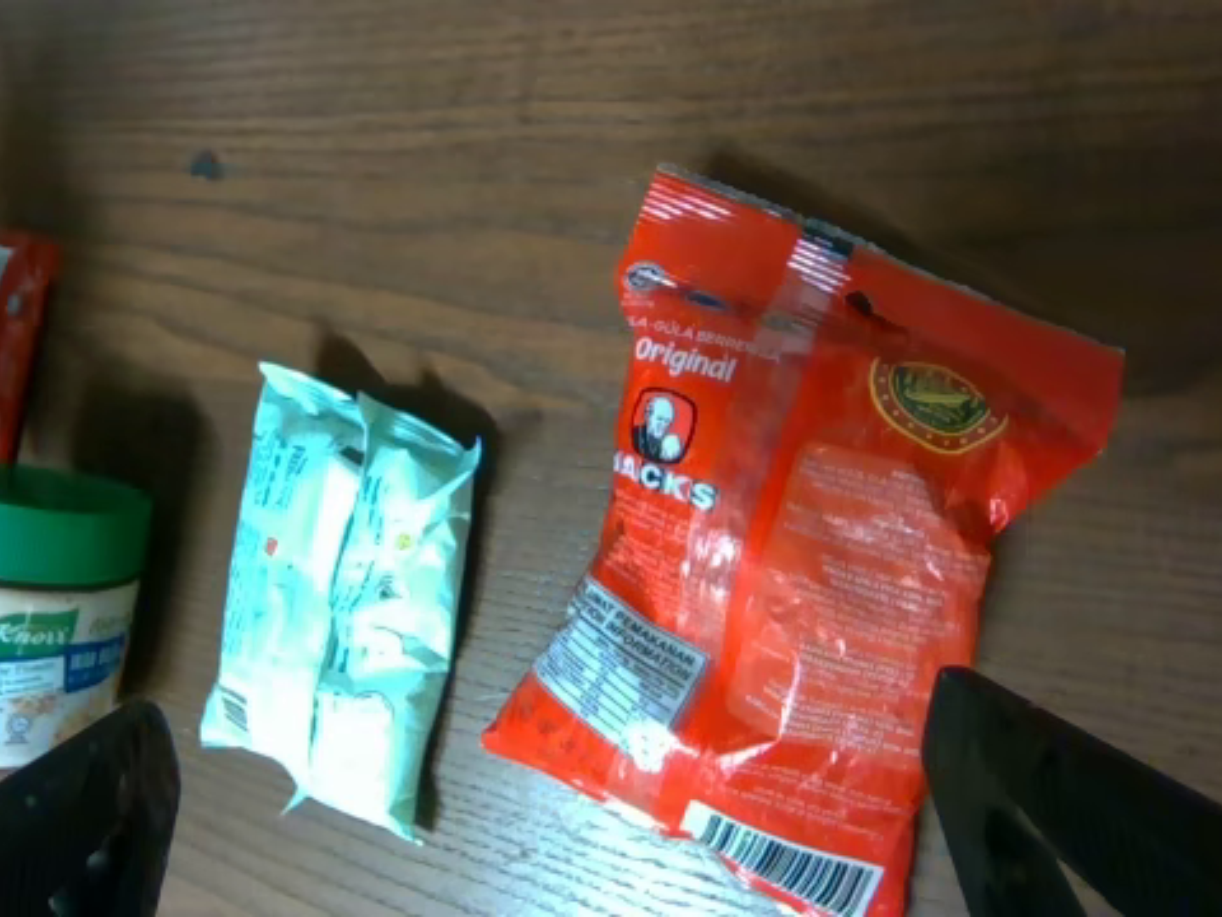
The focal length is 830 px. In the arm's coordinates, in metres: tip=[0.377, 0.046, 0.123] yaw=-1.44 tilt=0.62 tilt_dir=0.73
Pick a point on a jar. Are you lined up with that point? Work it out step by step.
Jar: at (31, 533)
Going straight down, the gripper lands at: (694, 640)
Gap right in the picture ≈ -0.190 m
Gap up in the picture ≈ 0.021 m
Picture right, in the arm's axes = (cos(yaw), sin(yaw)) = (cos(-1.44), sin(-1.44)) = (0.130, -0.991)
Picture up, in the arm's axes = (-sin(yaw), cos(yaw)) = (0.991, 0.130)
Move = gap right × picture right + gap up × picture up = -0.190 × (0.130, -0.991) + 0.021 × (0.991, 0.130) = (-0.004, 0.191) m
Target = tip + move = (0.377, 0.046) + (-0.004, 0.191) = (0.373, 0.237) m
Distance to move = √((-0.004)² + 0.191²) = 0.191 m
Lined up (within 0.02 m)? 0.191 ≥ 0.02, so no
